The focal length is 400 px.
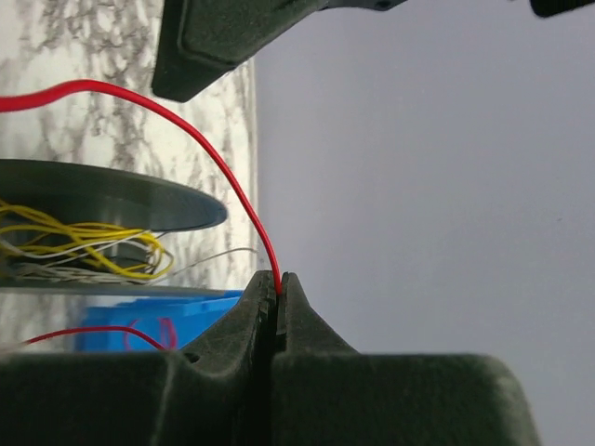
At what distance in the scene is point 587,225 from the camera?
57.5 cm

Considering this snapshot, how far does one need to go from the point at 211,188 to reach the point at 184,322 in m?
0.212

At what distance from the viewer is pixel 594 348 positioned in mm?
560

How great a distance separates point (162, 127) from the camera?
53.1 cm

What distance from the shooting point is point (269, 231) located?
30.26 inches

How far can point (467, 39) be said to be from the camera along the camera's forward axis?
667 millimetres

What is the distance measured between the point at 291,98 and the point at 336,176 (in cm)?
18.3

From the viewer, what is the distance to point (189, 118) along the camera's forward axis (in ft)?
1.932

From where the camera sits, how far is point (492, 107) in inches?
25.24

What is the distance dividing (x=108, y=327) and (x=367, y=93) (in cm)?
56.8

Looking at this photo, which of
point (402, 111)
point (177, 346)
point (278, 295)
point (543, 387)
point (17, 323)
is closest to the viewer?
point (278, 295)

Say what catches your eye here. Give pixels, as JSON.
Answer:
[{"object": "red cable", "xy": [84, 85]}]

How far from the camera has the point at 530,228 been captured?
0.603 m

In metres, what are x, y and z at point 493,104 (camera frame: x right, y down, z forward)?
(0.310, -0.188, 0.641)

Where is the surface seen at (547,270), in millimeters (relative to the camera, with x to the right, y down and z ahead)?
(365, 70, 590)

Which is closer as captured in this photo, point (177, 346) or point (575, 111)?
point (177, 346)

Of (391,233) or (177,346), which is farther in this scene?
(391,233)

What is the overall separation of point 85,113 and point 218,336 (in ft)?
1.365
